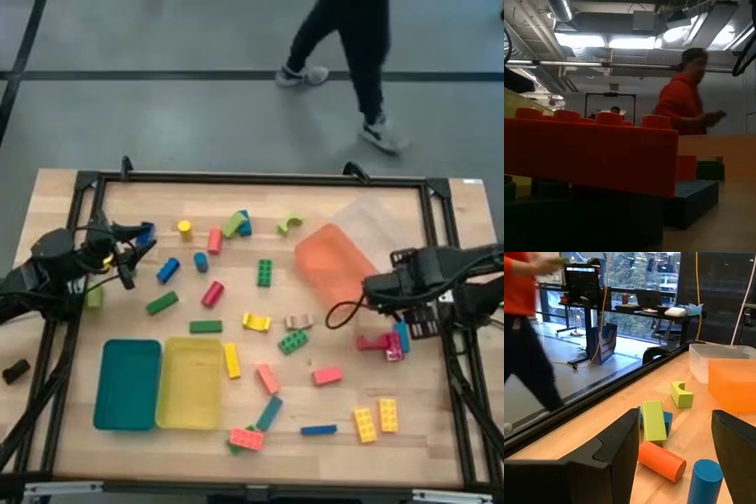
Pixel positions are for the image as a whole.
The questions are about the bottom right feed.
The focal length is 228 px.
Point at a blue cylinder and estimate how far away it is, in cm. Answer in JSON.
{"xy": [705, 479], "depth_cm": 21.0}
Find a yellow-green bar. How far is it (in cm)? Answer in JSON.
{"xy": [653, 421], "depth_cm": 32.7}
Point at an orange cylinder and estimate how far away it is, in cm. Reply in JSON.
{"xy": [661, 461], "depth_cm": 27.9}
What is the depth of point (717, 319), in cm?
310.2
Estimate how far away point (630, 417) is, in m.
0.093
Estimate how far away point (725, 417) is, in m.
0.094
